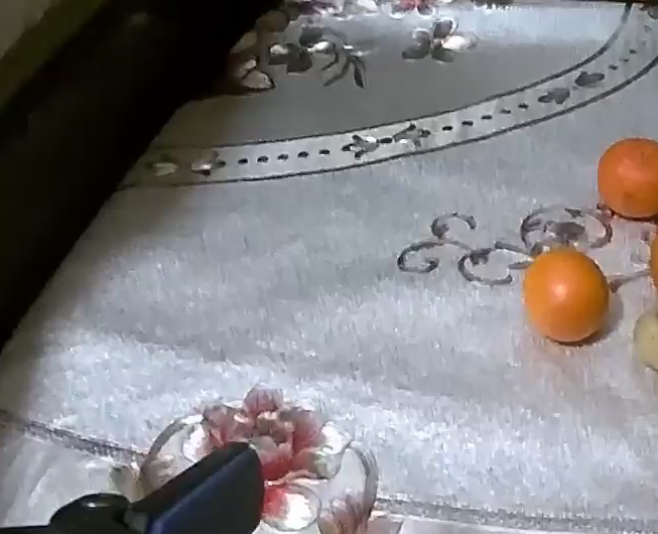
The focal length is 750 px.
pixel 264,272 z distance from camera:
31.7cm
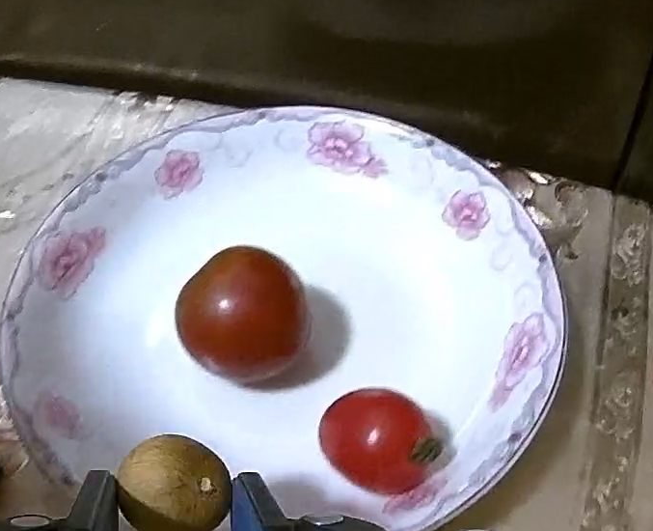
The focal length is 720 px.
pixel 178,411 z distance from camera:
22.5cm
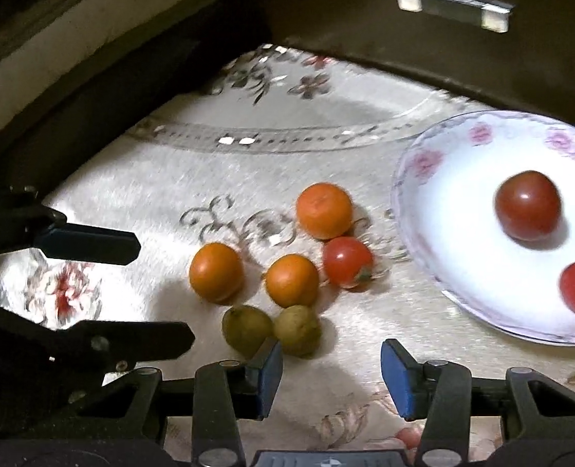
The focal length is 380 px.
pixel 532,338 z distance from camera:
13.9cm
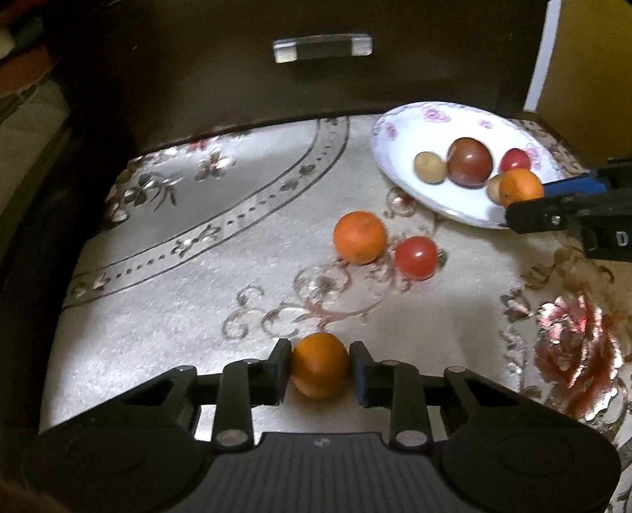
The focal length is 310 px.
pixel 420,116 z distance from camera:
28.1cm
